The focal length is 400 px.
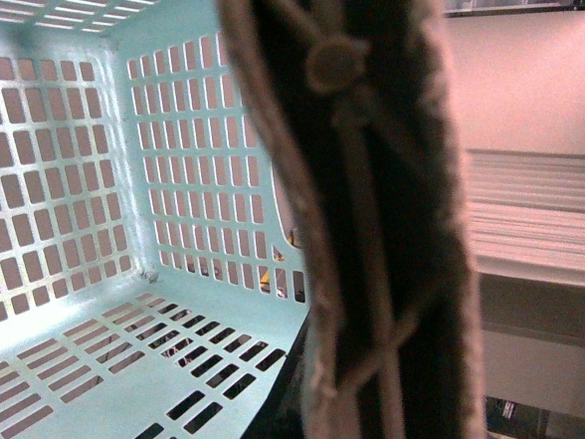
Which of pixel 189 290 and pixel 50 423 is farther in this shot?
pixel 189 290

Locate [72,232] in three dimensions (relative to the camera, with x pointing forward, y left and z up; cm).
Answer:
(30.0, 16.6, -1.0)

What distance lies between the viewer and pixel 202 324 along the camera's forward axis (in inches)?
11.53

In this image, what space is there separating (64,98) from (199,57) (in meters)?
0.101

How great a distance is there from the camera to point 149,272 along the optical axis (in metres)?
0.348

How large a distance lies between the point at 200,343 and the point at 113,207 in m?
0.135

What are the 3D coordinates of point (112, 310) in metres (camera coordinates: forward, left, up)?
(0.312, 0.141, -0.071)

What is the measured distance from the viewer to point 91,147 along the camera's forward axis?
0.984 ft

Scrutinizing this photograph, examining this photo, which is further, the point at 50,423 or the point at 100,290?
the point at 100,290

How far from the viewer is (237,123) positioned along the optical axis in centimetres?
27.1

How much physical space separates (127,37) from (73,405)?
24.2 centimetres

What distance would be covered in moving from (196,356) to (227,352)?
2.2 centimetres

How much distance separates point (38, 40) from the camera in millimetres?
259

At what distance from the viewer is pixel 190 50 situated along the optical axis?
0.894 feet

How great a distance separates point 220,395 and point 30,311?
0.159m

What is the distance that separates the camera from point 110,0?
231 millimetres

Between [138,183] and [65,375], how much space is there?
150mm

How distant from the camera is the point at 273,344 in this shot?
0.270 metres

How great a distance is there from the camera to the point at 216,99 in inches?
10.69

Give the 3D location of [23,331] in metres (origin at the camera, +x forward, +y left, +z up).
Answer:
(0.281, 0.191, -0.080)
